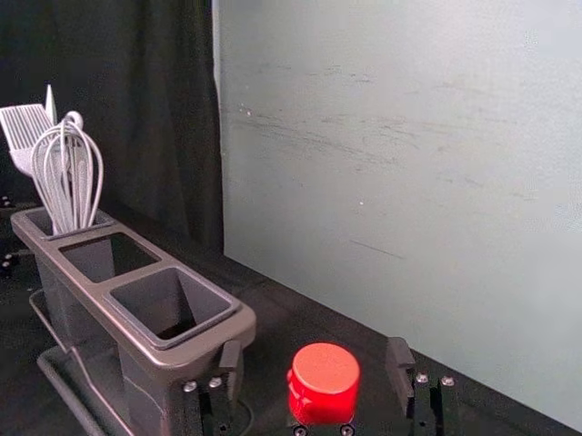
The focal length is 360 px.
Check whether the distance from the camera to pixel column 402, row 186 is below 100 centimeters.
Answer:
Yes
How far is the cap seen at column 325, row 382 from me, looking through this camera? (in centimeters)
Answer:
14.7 centimeters
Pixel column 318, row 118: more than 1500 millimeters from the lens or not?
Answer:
No
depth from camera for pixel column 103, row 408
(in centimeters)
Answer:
30.1 centimeters
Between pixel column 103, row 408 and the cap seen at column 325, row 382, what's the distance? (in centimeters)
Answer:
25.0 centimeters
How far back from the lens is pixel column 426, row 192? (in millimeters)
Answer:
659 millimeters
